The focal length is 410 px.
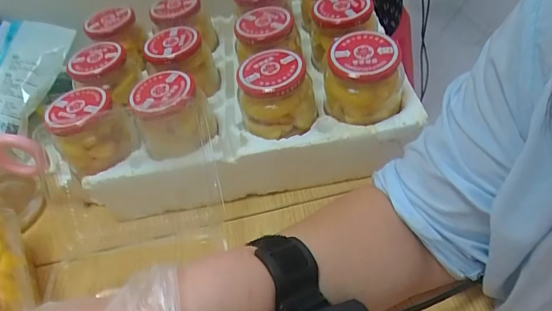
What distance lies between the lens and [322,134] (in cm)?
42.9

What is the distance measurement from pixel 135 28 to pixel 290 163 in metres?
0.314

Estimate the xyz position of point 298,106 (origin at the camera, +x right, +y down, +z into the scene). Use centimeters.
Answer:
(2.3, -5.1, 42.6)

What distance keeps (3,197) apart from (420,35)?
1.073m

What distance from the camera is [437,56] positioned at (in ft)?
4.142

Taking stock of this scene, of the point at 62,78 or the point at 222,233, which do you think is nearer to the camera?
the point at 222,233

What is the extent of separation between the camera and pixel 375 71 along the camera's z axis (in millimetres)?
389

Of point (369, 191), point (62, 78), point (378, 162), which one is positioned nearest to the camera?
point (369, 191)

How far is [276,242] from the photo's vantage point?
288 millimetres

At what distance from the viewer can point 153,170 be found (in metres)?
0.435

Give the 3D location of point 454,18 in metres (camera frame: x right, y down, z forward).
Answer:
(0.547, -0.419, 1.244)

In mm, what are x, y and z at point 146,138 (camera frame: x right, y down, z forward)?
(-139, -18, 436)

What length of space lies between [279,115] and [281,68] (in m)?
0.048

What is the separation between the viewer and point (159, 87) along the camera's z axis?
0.424m

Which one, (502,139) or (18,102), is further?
(18,102)

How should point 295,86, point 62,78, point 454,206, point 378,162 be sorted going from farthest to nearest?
point 62,78 > point 378,162 > point 295,86 > point 454,206

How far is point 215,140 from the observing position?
17.67 inches

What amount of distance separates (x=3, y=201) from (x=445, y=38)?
120.9 cm

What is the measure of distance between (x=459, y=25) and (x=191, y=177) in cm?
114.1

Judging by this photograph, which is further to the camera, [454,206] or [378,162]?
[378,162]

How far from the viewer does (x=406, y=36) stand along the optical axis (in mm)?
1134

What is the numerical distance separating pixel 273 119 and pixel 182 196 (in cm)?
14.1

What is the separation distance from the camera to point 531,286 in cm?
27.1
